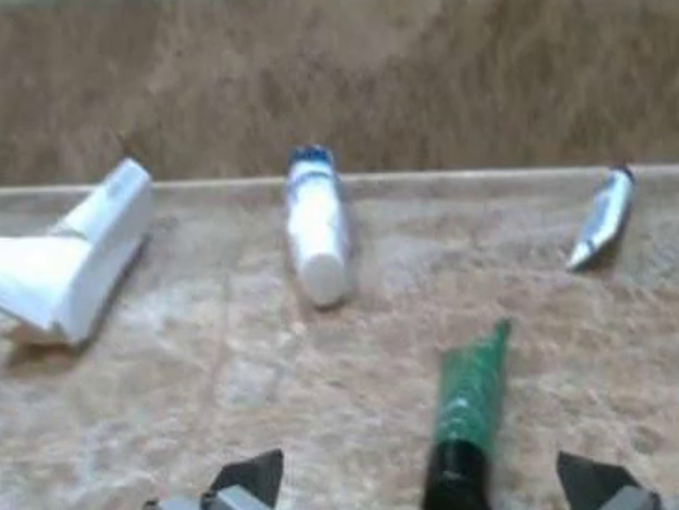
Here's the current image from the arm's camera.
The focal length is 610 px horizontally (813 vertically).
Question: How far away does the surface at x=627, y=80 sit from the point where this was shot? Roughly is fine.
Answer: I'd estimate 46 cm.

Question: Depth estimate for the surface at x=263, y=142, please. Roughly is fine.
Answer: Its depth is about 52 cm.

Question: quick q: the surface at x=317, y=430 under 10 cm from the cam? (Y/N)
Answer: N.

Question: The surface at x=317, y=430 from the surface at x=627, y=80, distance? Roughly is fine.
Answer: Somewhere around 35 cm.

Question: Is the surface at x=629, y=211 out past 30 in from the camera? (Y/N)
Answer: N.

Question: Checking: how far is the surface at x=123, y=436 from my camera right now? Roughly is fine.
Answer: Roughly 28 cm.

